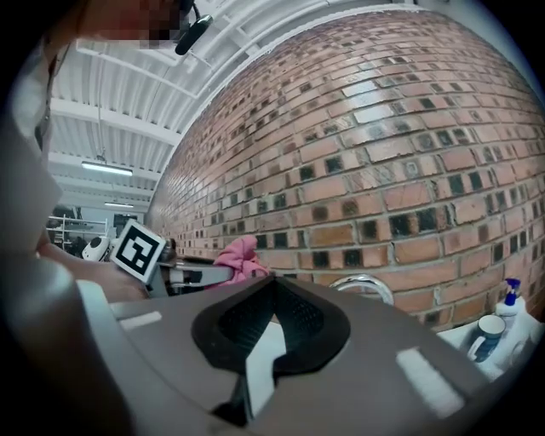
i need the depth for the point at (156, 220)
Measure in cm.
Roughly 213.2 cm.
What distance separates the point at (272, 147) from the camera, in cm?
Roughly 43.4 cm.
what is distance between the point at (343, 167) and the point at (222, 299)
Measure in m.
Roughly 0.355 m.
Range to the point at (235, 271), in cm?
Roughly 22.0 cm.
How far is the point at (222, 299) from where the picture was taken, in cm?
Roughly 6.6 cm.
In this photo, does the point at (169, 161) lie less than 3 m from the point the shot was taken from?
Yep.
